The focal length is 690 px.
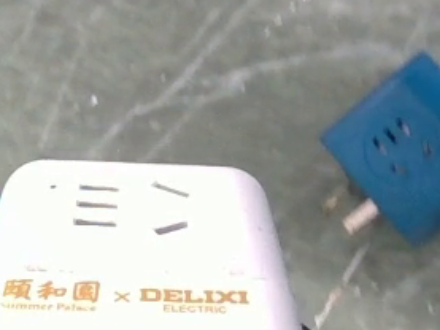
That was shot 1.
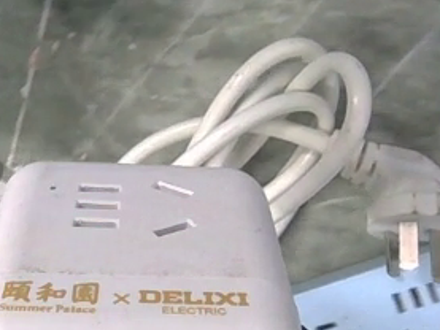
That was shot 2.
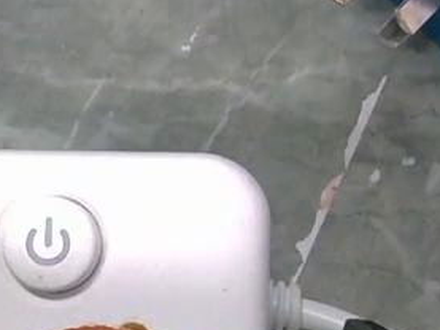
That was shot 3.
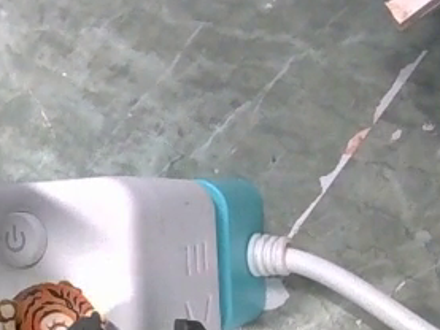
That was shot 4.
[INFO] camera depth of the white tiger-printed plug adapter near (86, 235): 0.15m.
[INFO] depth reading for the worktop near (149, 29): 0.25m.
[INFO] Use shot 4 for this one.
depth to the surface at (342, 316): 0.22m.
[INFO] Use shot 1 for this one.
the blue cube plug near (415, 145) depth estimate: 0.30m.
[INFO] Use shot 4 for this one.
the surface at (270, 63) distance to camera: 0.23m.
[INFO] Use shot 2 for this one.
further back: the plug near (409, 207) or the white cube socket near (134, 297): The plug.
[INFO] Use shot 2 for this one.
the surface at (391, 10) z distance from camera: 0.27m.
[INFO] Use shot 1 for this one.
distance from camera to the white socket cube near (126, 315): 0.10m.
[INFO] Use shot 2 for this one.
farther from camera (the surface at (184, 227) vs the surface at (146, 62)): The surface at (146, 62).
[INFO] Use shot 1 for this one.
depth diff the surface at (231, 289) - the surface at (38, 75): -0.35m.
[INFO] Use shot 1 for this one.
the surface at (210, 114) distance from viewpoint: 0.41m.
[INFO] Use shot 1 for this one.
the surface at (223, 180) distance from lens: 0.14m.
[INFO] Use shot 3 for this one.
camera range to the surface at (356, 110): 0.18m.
